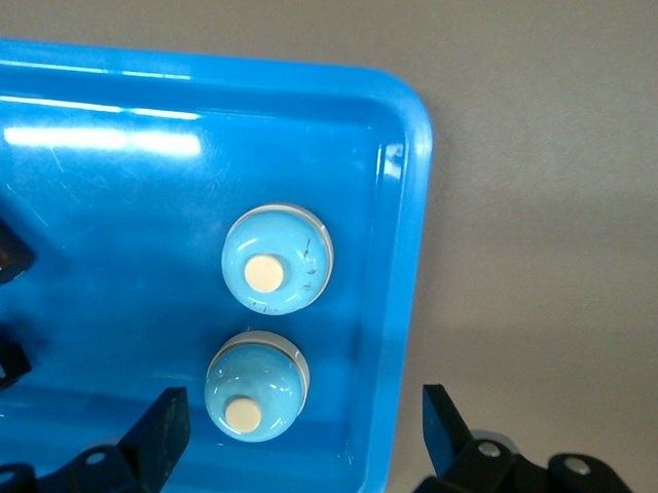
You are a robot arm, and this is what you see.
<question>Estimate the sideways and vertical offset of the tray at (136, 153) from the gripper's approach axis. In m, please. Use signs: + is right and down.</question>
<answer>[-0.106, -0.107]</answer>
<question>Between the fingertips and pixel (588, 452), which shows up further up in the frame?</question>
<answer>the fingertips</answer>
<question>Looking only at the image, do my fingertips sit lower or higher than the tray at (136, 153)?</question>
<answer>lower</answer>
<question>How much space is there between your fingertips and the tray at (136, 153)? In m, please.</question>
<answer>0.174</answer>
